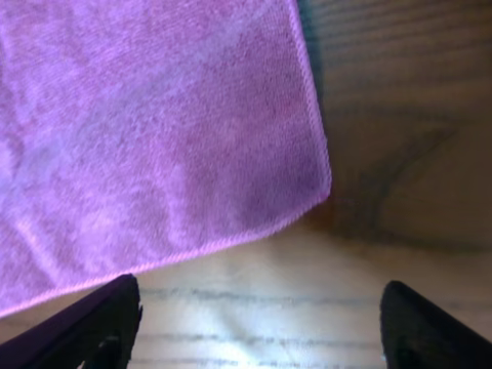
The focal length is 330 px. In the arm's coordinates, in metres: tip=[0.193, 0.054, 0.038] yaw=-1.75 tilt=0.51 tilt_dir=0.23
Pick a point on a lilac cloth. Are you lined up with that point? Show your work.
Lilac cloth: pixel (131, 144)
Spot straight below the gripper: (284, 267)
Error right in the picture: about -0.068 m
Error up in the picture: about 0.054 m
Picture right, in the arm's axes = (cos(yaw), sin(yaw)) = (cos(-1.75), sin(-1.75)) = (-0.178, -0.984)
Picture up, in the arm's axes = (-sin(yaw), cos(yaw)) = (0.984, -0.178)
Move = error right * picture right + error up * picture up = -0.068 * (-0.178, -0.984) + 0.054 * (0.984, -0.178) = (0.065, 0.057) m
Target = tip + move = (0.193, 0.054) + (0.065, 0.057) = (0.258, 0.111) m
Length of the move = sqrt(0.065^2 + 0.057^2) = 0.086 m
Lined up (within 0.02 m)? 0.086 >= 0.02, so no
